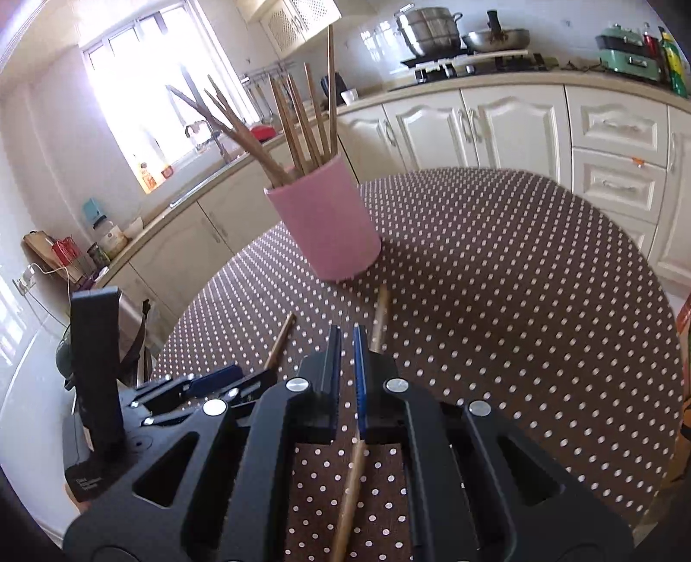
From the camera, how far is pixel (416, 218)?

About 29.9 cm.

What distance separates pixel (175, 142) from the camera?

About 139.1 cm.

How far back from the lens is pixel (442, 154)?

About 106.1 cm.

